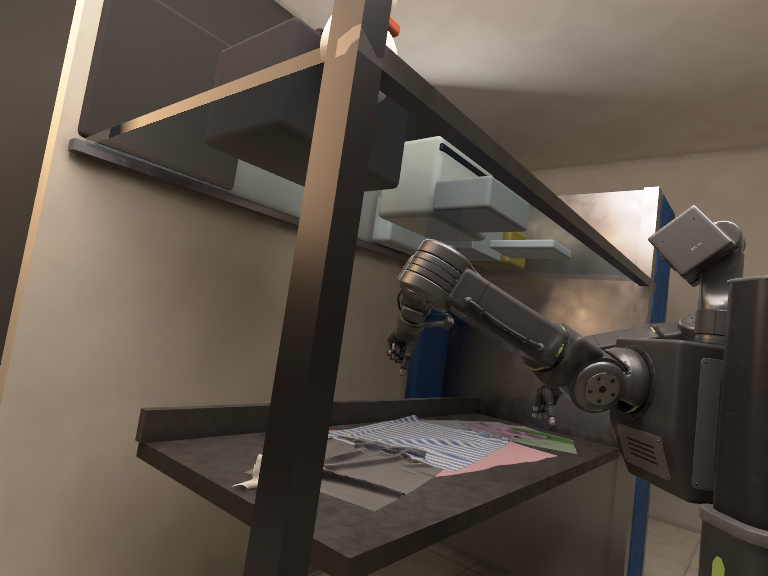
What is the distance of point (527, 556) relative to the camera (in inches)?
88.17

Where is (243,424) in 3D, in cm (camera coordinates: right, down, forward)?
(-40.8, 39.6, 139.6)

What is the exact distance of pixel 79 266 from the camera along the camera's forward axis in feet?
4.28

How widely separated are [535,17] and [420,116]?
2063 millimetres

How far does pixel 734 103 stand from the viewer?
2893 mm

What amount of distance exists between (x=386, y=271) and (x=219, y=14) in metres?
1.47

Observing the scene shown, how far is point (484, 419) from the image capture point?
91.05 inches

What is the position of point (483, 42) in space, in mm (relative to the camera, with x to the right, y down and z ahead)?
(548, -1351, 2648)

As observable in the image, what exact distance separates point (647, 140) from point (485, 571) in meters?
3.08

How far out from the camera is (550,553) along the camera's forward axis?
2179mm

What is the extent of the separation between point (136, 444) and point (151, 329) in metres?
0.35

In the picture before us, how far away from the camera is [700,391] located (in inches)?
27.86

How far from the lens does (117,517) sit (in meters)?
1.42

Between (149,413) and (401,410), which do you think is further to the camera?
(401,410)

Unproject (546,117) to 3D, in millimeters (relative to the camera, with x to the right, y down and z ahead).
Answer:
(1145, -1201, 3389)

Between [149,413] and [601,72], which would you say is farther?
[601,72]

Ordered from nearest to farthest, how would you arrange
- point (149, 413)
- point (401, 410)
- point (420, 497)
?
point (420, 497), point (149, 413), point (401, 410)

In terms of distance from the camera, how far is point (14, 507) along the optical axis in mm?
1221

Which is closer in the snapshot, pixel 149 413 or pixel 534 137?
pixel 149 413

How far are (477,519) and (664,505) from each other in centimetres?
310.5

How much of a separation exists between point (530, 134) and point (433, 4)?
1.57m

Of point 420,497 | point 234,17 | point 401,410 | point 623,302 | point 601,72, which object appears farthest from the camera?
point 601,72

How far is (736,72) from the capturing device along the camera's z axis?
2.60 meters
